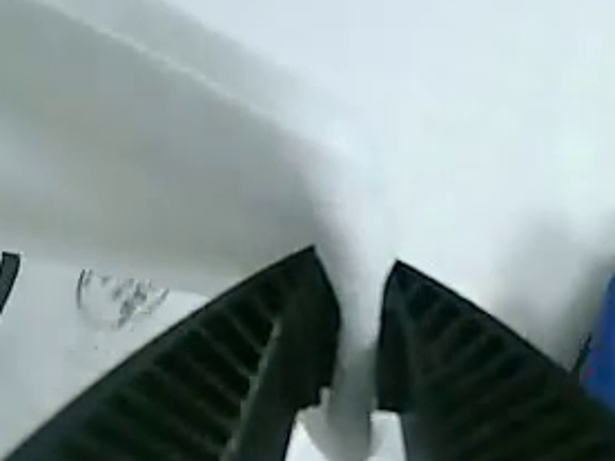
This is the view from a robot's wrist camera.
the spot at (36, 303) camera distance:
0.28m
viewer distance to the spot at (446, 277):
0.29m
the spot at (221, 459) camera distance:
0.10m
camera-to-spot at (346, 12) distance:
0.30m
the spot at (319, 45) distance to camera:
0.30m
